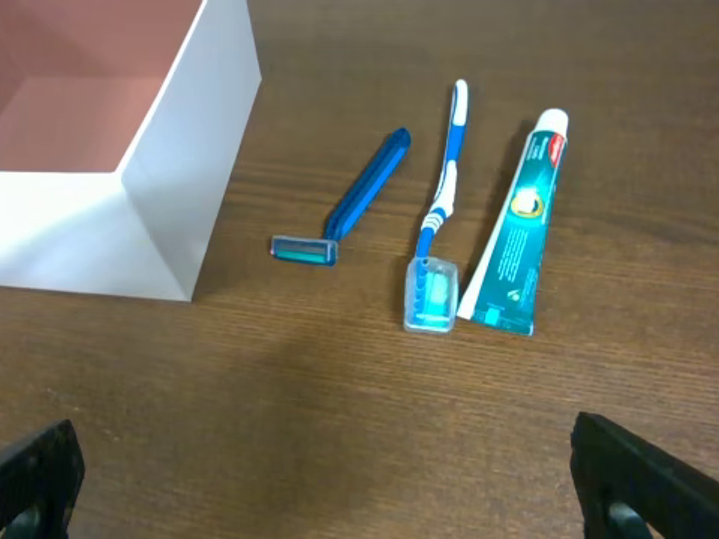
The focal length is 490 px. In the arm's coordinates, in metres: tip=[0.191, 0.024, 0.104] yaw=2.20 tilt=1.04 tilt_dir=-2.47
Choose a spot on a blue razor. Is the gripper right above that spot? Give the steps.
Blue razor: at (295, 249)
Going straight down, the gripper lands at: (334, 525)
Offset right in the picture ≈ -0.018 m
Offset up in the picture ≈ 0.132 m
Picture right, in the arm's axes = (cos(yaw), sin(yaw)) = (cos(2.20), sin(2.20)) = (-0.589, 0.808)
Picture up, in the arm's axes = (-sin(yaw), cos(yaw)) = (-0.808, -0.589)
Move = offset right · picture right + offset up · picture up = -0.018 · (-0.589, 0.808) + 0.132 · (-0.808, -0.589) = (-0.096, -0.092) m
Target = tip + move = (0.191, 0.024) + (-0.096, -0.092) = (0.095, -0.068) m
Length of the move = √((-0.096)² + (-0.092)²) = 0.133 m
Lined up (within 0.02 m)? 0.133 ≥ 0.02, so no
